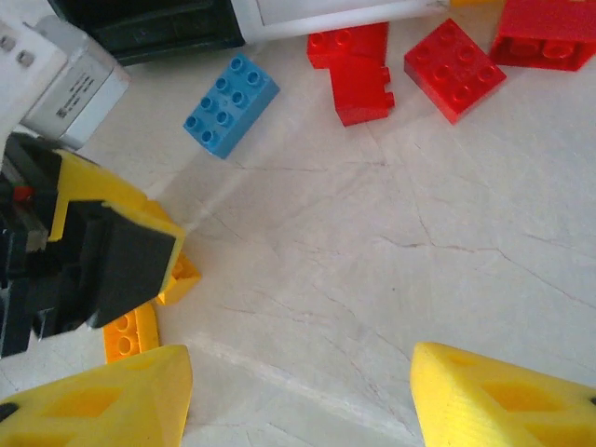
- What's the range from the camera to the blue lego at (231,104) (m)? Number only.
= 0.242
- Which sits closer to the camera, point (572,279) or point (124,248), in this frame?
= point (124,248)
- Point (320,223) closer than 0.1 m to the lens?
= No
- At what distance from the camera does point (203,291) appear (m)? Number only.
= 0.262
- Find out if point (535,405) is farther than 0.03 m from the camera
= Yes
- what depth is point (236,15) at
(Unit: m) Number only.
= 0.218
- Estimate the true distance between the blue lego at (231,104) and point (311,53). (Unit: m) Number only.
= 0.061
